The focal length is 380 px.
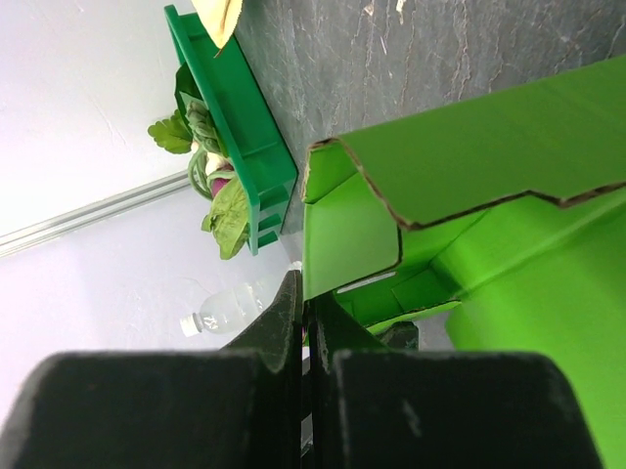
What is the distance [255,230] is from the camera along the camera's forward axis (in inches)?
20.24

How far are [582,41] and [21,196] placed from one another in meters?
0.849

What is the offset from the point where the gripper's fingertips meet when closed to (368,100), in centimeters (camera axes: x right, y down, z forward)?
(3.3, -9.2, 6.0)

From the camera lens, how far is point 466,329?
195 millimetres

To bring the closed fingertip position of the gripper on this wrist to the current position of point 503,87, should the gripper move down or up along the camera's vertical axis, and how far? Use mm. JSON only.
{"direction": "up", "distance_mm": 67}

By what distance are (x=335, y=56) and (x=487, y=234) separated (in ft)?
0.460

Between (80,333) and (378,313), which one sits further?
(80,333)

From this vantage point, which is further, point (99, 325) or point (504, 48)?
point (99, 325)

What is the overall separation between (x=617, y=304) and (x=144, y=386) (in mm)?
130

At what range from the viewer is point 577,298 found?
122 mm

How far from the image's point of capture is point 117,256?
2.605 ft

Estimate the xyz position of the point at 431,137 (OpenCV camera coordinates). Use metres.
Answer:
(0.023, -0.019, 0.074)

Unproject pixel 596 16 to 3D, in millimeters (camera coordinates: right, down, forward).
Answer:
(69, -53, 92)

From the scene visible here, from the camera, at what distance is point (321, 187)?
9.8 centimetres

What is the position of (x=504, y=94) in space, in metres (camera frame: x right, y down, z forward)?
(0.040, -0.030, 0.079)

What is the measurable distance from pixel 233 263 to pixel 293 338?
0.734 m

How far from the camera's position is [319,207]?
0.103 metres

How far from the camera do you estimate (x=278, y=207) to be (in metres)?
0.477

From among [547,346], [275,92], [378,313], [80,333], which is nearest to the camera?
[547,346]

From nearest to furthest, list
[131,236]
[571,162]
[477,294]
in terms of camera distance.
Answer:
[571,162] < [477,294] < [131,236]

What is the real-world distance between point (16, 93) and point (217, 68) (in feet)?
1.060

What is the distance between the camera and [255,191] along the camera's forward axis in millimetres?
384

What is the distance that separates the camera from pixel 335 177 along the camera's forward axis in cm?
9.6

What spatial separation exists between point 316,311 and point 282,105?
301 millimetres

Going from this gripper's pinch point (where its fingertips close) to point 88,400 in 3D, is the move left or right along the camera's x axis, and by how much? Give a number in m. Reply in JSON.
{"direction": "left", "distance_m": 0.016}

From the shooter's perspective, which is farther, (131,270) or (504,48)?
(131,270)

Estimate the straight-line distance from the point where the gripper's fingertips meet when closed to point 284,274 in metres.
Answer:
0.474
